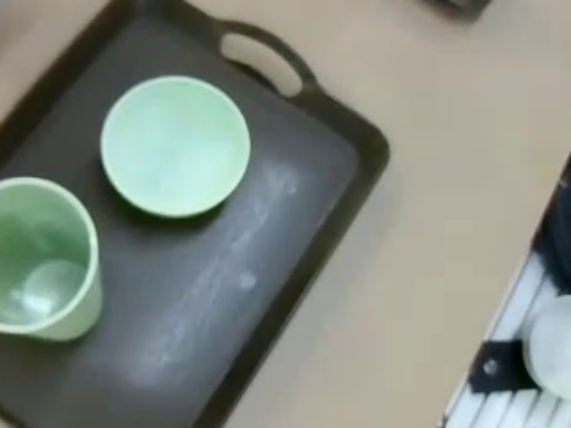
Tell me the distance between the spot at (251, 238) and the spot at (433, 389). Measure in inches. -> 8.0 inches
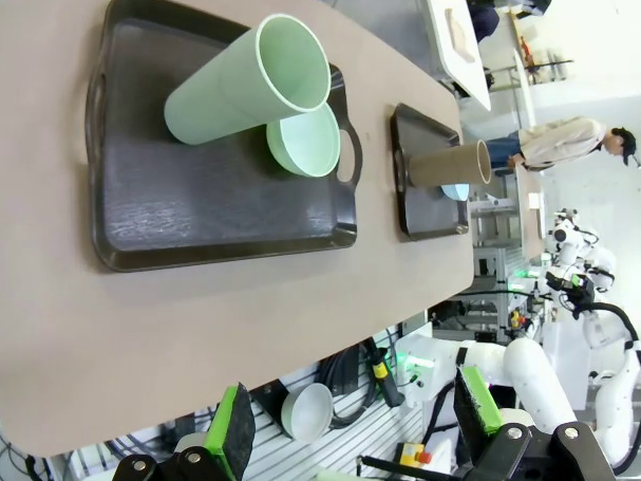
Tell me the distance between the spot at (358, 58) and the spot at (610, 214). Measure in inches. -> 192.6 inches
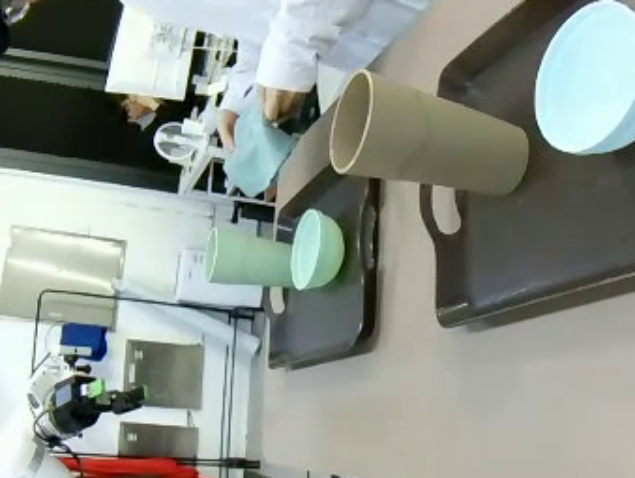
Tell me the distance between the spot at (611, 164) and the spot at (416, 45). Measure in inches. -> 16.8 inches
